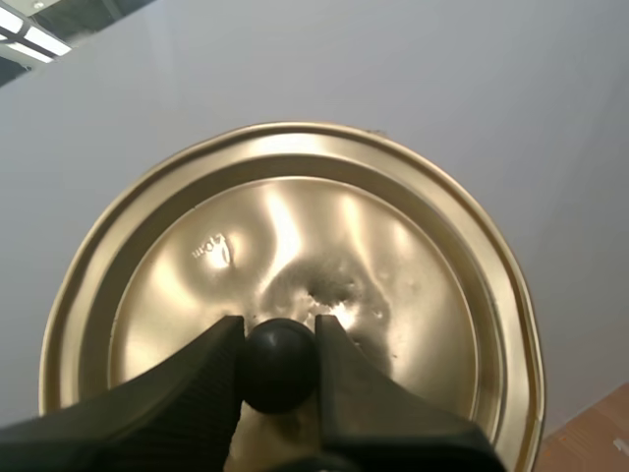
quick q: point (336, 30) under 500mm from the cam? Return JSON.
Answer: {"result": true}
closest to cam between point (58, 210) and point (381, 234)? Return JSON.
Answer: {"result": "point (381, 234)"}
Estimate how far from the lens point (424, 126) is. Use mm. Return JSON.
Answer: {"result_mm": 435}
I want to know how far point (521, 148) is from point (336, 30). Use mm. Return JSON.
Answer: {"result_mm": 265}
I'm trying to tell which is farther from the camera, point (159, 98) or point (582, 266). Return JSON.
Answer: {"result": "point (582, 266)"}
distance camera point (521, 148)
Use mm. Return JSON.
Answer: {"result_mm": 470}
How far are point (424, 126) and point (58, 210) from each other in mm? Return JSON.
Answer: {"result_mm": 436}
